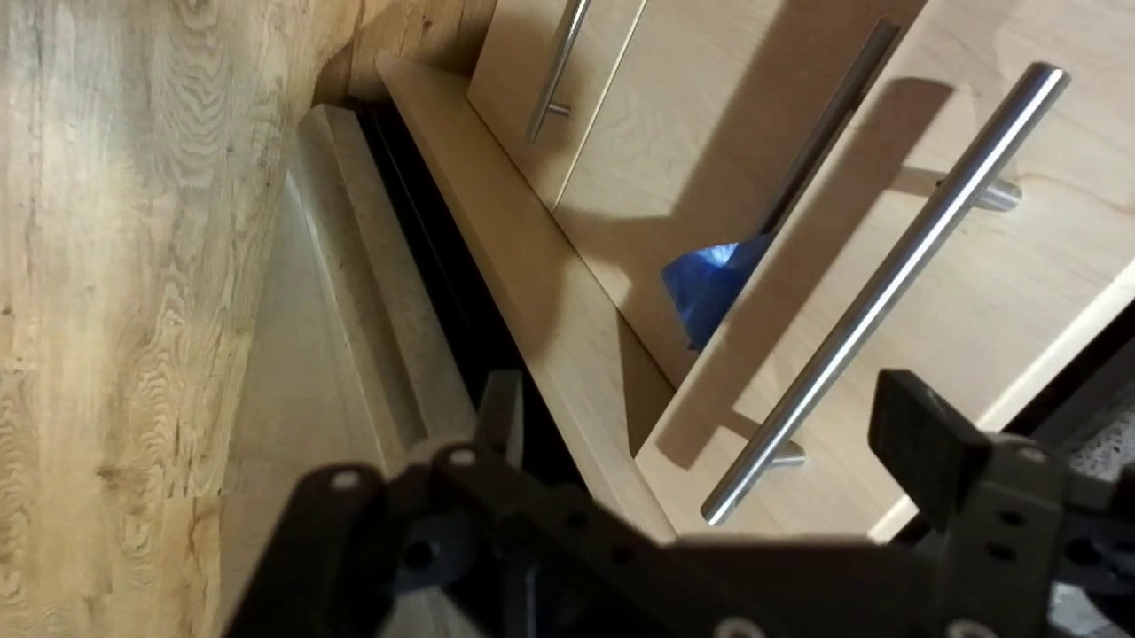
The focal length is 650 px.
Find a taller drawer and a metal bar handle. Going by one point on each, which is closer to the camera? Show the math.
Taller drawer: pixel (529, 120), depth ≈ 58.8 cm
Metal bar handle: pixel (1042, 82), depth ≈ 18.7 cm
Depths: 18.7 < 58.8
Closer to the camera: metal bar handle
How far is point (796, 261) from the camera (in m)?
0.287
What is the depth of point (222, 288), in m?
0.927
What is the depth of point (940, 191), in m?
0.208
